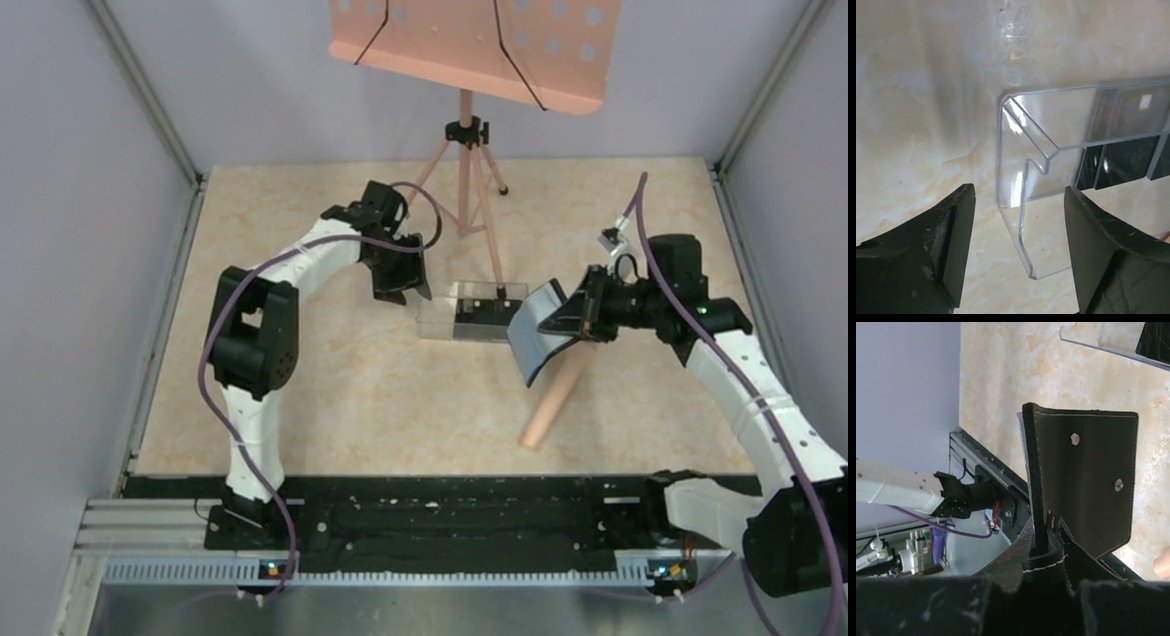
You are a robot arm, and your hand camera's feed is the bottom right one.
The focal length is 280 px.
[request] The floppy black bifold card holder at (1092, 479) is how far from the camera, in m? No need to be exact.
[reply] Roughly 0.16 metres
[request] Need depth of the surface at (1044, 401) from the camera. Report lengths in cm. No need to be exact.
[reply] Roughly 46 centimetres
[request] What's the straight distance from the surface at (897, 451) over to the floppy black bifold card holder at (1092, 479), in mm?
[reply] Roughly 778 millimetres
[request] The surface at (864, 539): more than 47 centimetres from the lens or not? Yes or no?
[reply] Yes
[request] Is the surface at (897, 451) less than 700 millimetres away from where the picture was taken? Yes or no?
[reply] No
